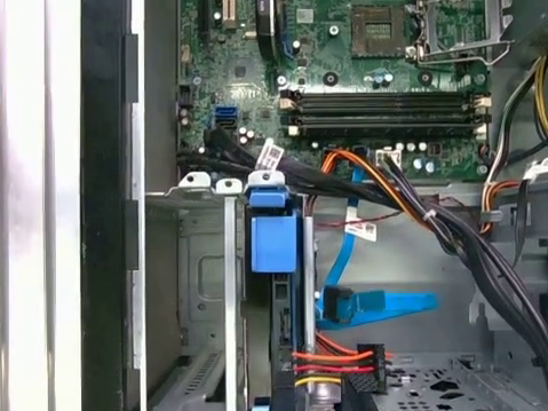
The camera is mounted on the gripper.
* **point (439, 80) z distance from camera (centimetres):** 36
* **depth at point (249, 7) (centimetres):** 37
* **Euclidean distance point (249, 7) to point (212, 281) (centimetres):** 22
